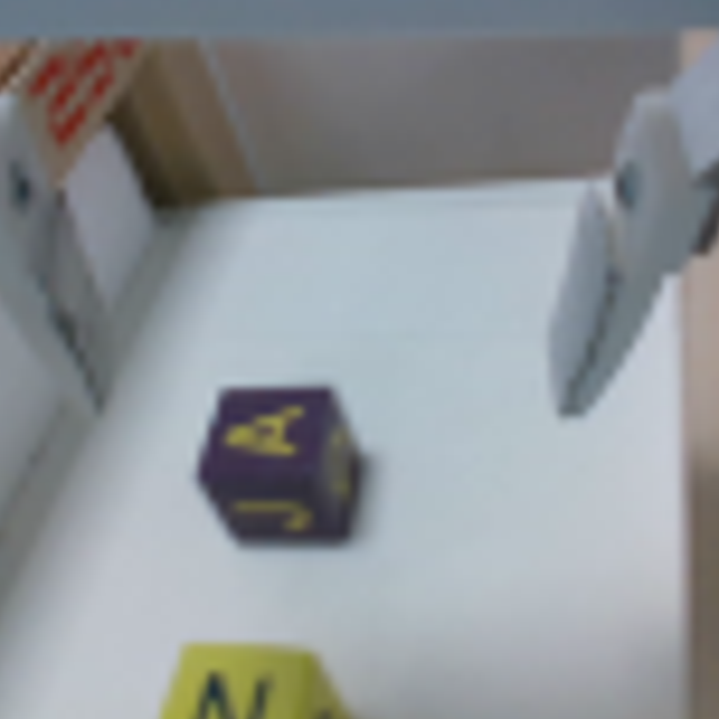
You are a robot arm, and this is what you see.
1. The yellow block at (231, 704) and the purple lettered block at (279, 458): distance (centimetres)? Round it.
Measured in 3D, the distance from the yellow block at (231, 704) to the purple lettered block at (279, 458) is 7 cm.
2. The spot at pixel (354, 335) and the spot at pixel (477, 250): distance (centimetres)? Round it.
Measured in 3D, the distance from the spot at pixel (354, 335) to the spot at pixel (477, 250) is 6 cm.
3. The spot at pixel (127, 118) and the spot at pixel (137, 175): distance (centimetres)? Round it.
Measured in 3D, the distance from the spot at pixel (127, 118) to the spot at pixel (137, 175) is 3 cm.
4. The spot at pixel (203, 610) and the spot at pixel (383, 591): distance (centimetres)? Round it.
Measured in 3D, the distance from the spot at pixel (203, 610) to the spot at pixel (383, 591) is 5 cm.
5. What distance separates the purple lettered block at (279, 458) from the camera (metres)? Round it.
In this image, the depth of the purple lettered block at (279, 458) is roughly 0.27 m.
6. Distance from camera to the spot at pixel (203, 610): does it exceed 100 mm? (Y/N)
Y
